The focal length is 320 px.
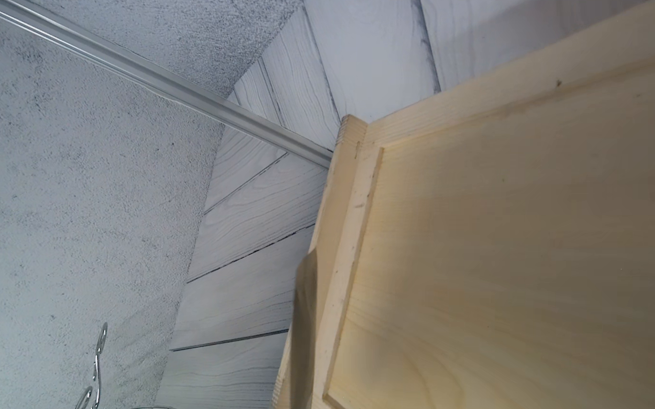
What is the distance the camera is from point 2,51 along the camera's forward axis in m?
0.441

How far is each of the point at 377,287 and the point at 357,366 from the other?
0.124 feet

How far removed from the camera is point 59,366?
46.4cm

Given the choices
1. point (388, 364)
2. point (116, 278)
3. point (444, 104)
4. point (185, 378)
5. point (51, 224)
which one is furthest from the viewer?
point (185, 378)

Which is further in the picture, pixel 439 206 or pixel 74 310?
pixel 74 310

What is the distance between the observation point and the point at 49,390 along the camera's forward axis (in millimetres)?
455

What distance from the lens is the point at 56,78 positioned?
47.6cm

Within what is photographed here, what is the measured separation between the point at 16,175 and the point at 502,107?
0.622 metres

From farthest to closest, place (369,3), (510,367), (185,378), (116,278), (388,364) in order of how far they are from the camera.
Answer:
1. (185,378)
2. (116,278)
3. (369,3)
4. (388,364)
5. (510,367)

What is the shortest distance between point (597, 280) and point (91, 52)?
2.056ft

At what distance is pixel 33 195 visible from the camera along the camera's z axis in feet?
1.493

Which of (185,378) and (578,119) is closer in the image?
(578,119)

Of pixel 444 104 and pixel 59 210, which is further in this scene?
pixel 59 210

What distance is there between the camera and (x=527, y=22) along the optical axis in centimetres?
26.2

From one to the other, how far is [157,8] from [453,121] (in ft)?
1.250

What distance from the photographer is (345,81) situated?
1.332ft

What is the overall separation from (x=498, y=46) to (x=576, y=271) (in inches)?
9.37

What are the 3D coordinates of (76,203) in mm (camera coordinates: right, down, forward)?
(-414, -1, 487)

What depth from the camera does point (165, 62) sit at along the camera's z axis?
1.672ft

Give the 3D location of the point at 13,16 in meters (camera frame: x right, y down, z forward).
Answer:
(-0.437, -0.243, 0.428)

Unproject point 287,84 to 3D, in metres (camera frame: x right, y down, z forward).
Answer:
(-0.059, -0.152, 0.464)

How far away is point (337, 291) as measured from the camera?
0.601 feet
